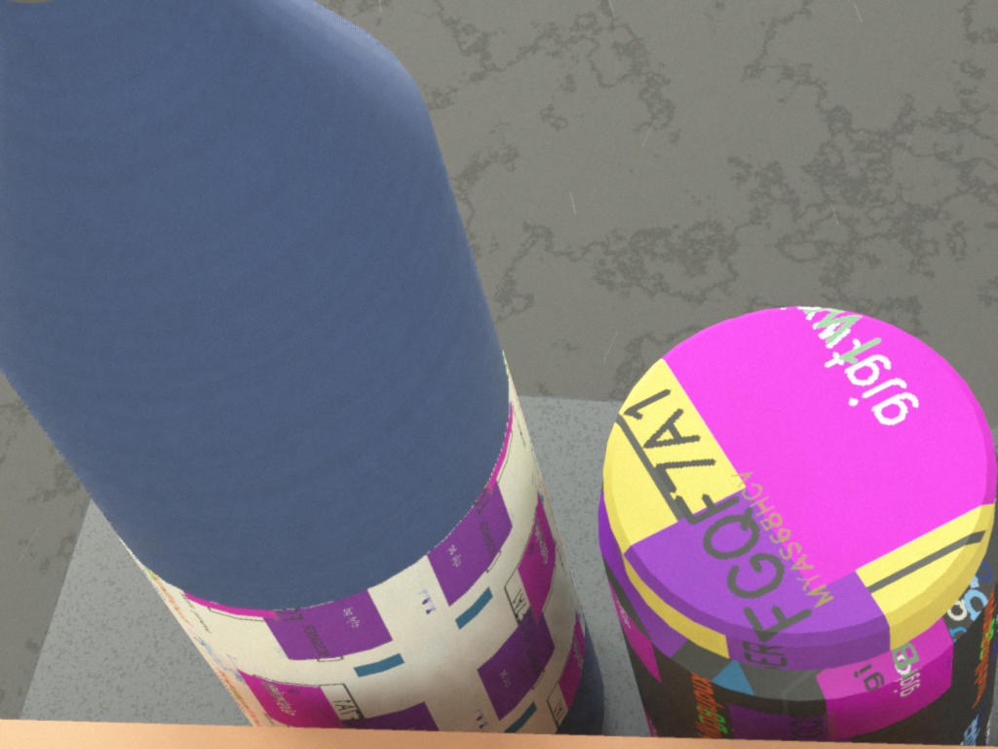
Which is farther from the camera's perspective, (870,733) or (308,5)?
(870,733)

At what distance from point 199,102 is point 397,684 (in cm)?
16.2

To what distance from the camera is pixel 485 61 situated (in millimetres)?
1525

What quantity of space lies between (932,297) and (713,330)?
95.7 centimetres

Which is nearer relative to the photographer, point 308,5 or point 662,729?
point 308,5

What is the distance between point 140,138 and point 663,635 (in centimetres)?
16.3

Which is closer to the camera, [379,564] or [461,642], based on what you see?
[379,564]

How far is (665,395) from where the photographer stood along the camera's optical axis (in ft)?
1.344

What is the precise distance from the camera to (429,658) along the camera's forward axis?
41.2cm

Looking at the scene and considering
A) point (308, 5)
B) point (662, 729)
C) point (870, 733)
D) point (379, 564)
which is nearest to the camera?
point (308, 5)

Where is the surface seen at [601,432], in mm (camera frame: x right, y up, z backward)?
(30, -17, -574)

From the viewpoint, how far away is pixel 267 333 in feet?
1.026

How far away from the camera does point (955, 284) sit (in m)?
1.342

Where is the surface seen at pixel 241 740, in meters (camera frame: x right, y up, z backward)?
(-0.053, -0.076, -0.406)

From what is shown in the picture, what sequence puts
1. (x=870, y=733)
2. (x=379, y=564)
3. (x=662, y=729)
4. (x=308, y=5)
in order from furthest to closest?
(x=662, y=729), (x=870, y=733), (x=379, y=564), (x=308, y=5)

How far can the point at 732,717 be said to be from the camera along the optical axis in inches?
16.00

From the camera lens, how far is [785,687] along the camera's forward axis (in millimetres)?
390

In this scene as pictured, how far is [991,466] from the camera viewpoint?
38.9 cm

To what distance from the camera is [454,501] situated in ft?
1.241

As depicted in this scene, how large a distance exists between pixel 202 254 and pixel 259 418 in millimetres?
33

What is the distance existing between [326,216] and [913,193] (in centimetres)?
112.8

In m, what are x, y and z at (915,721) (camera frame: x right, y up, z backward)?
(0.088, -0.073, -0.411)

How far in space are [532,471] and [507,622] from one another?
0.034m
